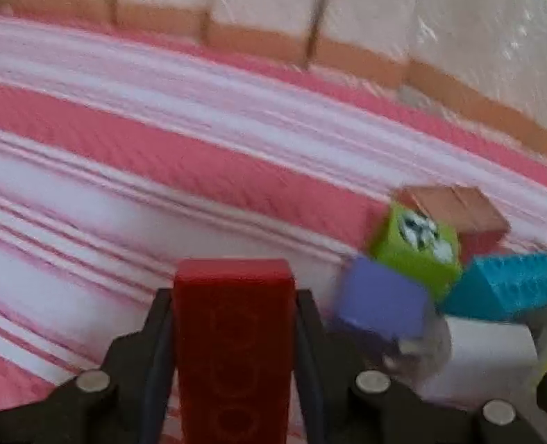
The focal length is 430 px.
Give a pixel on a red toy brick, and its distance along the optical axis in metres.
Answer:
(232, 346), 0.111 metres

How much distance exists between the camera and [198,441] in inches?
4.72

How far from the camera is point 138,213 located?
19.8 cm

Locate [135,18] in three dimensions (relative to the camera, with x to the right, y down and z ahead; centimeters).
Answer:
(-12.9, -19.4, 35.5)

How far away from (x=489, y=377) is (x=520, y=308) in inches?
1.43

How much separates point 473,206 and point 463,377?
138 millimetres

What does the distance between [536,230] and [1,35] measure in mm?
494

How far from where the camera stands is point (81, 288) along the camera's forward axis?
15.9 cm

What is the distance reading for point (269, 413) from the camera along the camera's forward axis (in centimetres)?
11.6

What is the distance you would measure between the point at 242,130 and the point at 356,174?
0.081m

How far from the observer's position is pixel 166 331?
101mm

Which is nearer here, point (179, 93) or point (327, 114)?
point (179, 93)

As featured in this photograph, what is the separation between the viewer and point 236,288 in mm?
111

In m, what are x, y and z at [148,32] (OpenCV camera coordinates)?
(-0.117, -0.180, 0.363)

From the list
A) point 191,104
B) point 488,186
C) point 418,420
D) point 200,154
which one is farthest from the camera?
point 488,186

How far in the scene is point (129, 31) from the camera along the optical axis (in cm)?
35.9

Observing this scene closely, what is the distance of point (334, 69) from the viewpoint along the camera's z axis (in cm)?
36.9

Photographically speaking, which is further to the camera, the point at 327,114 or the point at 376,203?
the point at 327,114
